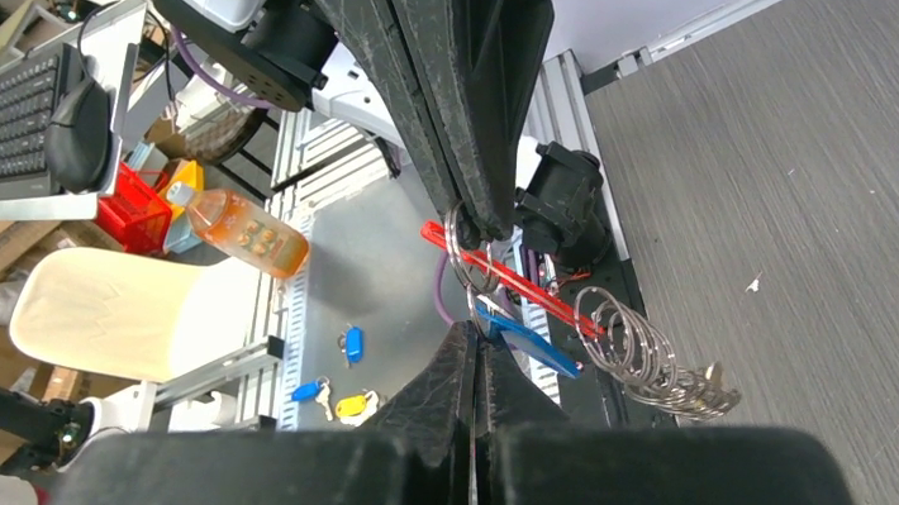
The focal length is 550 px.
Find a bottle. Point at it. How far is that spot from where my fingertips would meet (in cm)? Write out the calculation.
Where the fingertips would meet: at (476, 337), depth ≈ 14.9 cm
Bottle: at (231, 220), depth ≈ 73.5 cm
Ahead = object depth − fingertip depth = 73.5 − 14.9 = 58.6 cm
Right of the fingertips ≈ -34.2 cm
Down from the fingertips ≈ -8.6 cm
Total distance = √(ahead² + right² + down²) = √(58.6² + (-34.2)² + (-8.6)²) = 68.4 cm
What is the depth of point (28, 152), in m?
0.528
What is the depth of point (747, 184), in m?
0.537
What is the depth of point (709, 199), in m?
0.551
